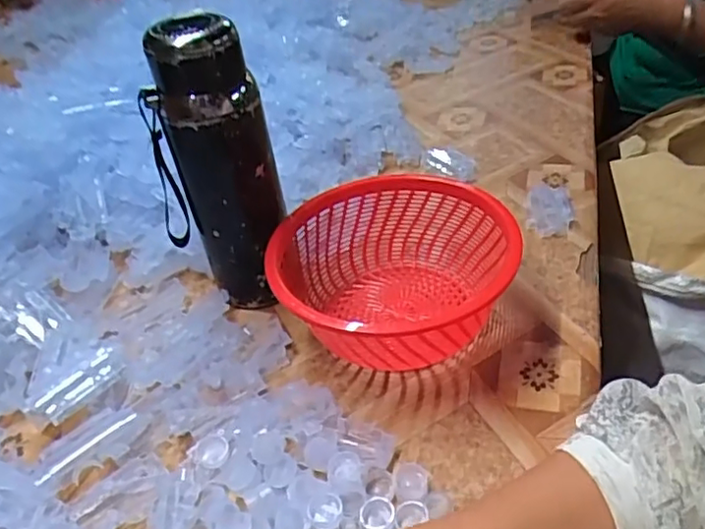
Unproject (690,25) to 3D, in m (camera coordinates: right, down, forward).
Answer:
(0.469, -0.333, 0.835)

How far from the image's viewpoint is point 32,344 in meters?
0.507

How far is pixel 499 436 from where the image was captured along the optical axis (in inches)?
16.14

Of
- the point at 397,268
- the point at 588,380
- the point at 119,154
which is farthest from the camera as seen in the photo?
the point at 119,154

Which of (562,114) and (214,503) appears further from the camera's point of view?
(562,114)

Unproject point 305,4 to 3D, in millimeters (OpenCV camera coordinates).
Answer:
(-69, -384, 928)

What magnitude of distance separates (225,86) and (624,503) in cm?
35.5

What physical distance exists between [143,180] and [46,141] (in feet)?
0.329

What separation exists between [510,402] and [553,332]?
0.078m

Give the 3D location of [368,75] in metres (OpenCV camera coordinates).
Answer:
(0.022, -0.262, 0.863)

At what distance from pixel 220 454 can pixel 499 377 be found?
20.0cm

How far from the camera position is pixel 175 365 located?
18.93 inches

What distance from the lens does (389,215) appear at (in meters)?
0.545

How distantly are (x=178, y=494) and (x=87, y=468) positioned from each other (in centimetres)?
6.4

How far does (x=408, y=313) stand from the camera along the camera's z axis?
1.680ft

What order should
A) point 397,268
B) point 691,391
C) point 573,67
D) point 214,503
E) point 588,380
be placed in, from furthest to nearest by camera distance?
point 573,67
point 397,268
point 588,380
point 214,503
point 691,391

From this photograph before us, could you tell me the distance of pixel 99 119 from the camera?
658 mm

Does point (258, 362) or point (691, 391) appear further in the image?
point (258, 362)

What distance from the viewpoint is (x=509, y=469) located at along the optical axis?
0.392 meters

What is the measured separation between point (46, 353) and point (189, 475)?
0.183m

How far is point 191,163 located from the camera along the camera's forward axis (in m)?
0.464

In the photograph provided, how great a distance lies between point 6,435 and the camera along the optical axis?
467 millimetres

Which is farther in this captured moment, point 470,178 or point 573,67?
point 573,67
